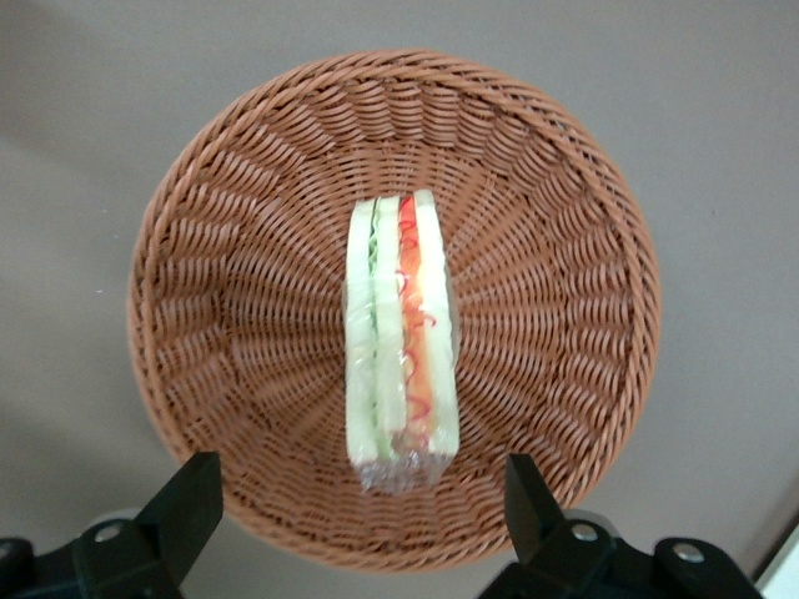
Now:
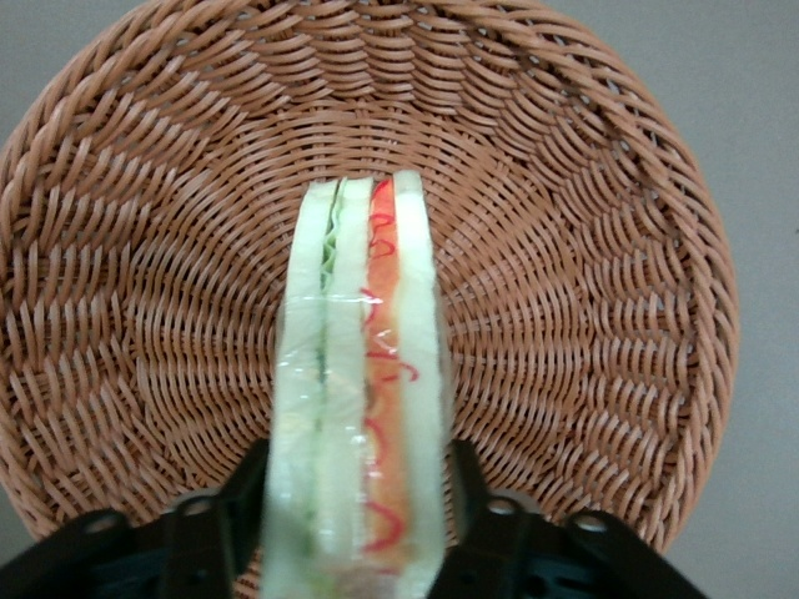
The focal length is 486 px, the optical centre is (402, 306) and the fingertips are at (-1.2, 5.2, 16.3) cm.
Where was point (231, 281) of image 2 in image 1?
[300, 276]
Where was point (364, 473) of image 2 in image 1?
[406, 379]
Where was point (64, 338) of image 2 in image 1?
[187, 324]
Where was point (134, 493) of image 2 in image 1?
[238, 435]
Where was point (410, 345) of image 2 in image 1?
[430, 303]
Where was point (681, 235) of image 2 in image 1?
[614, 222]
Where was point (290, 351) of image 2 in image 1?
[353, 311]
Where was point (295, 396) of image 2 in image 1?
[359, 337]
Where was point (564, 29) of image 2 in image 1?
[523, 91]
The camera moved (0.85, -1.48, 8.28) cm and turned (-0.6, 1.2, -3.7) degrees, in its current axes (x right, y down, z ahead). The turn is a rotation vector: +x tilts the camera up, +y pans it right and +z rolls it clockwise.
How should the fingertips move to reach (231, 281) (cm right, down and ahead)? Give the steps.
Match in image 1: (300, 276)
Lens distortion: small
With the camera's turn undone = (300, 276) rotated by (0.6, -1.2, 3.7) degrees = (292, 264)
Disparity in x = 292 - 231 = 61 px
Pixels from centre = 292 - 402 = -110 px
Depth = (focal length * move right - pixels from centre * move ahead) / disparity = (486 * 0.85 - (-110) * 8.28) / 61 = (413.1 - (-910.8)) / 61 = 1323.9 / 61 = 21.7 cm
Right of the camera = (x - centre x) * depth / focal length = (231 - 402) * 21.7 / 486 = -7.6 cm
Down from the camera = (y - centre y) * depth / focal length = (281 - 306) * 21.7 / 486 = -1.1 cm
Offset = (right, down, depth) - fingertips = (-7.6, -1.1, 21.7) - (-1.2, 5.2, 16.3) = (-6.4, -6.3, 5.4) cm
Is that point where the fingertips would close? no
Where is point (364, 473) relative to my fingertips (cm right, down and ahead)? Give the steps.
Match in image 1: (406, 379)
Lens distortion: small
With the camera's turn undone = (406, 379) rotated by (0.6, -1.2, 3.7) degrees = (391, 374)
Disparity in y = 374 - 473 = -99 px
Pixels from centre = 374 - 306 = 68 px
Depth = (focal length * move down - pixels from centre * move ahead) / disparity = (486 * (-1.48) - 68 * 8.28) / (-99) = (-719.28 - 563.04) / (-99) = -1282.32 / (-99) = 13.0 cm
Right of the camera = (x - centre x) * depth / focal length = (364 - 402) * 13.0 / 486 = -1.0 cm
Down from the camera = (y - centre y) * depth / focal length = (473 - 306) * 13.0 / 486 = 4.5 cm
Offset = (right, down, depth) - fingertips = (-1.0, 4.5, 13.0) - (-1.2, 5.2, 16.3) = (0.2, -0.7, -3.3) cm
Is that point where the fingertips would close? maybe
